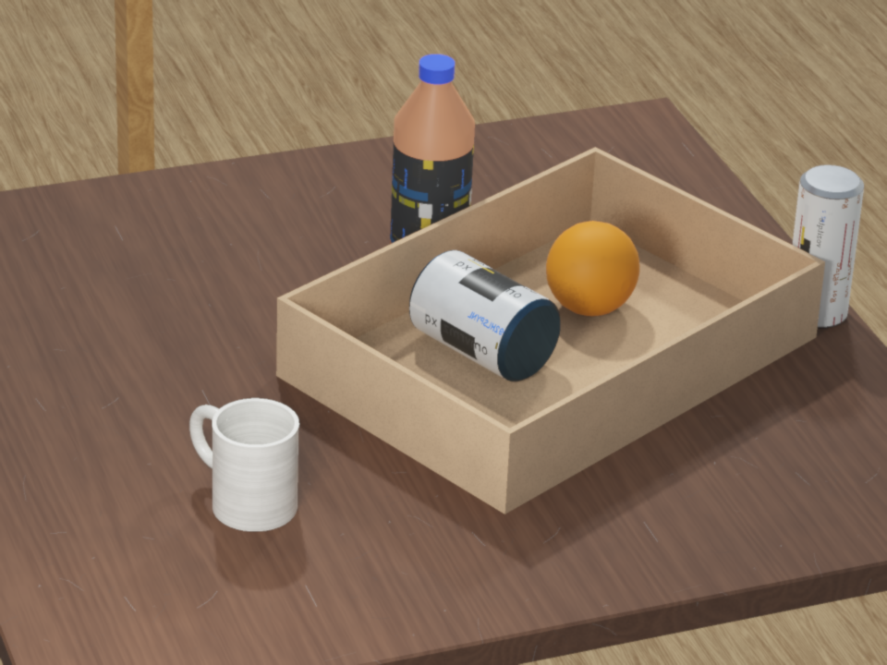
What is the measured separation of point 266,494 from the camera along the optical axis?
2.32m

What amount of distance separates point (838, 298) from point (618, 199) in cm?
22.9

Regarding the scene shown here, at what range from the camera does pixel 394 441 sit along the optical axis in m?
2.44

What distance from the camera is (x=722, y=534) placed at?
7.731ft

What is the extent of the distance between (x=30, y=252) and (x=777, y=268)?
0.64 metres

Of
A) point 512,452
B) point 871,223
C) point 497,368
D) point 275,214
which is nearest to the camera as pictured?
point 512,452

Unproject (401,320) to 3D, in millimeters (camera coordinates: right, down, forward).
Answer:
(-35, -11, 2592)

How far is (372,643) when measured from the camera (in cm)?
222.6

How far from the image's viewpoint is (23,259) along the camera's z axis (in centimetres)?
265.7

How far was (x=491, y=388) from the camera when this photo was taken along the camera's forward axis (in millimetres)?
2510

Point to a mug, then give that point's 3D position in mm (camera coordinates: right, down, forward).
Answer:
(250, 462), at (-144, 97, 2302)

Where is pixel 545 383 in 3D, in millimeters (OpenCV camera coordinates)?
(84, 42, 2519)

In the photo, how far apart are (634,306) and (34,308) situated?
1.669 feet

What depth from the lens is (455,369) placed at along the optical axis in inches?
99.64

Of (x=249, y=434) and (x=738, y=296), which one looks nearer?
(x=249, y=434)

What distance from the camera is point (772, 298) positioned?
2524mm

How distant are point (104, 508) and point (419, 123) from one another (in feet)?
1.51

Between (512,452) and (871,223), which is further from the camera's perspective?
(871,223)
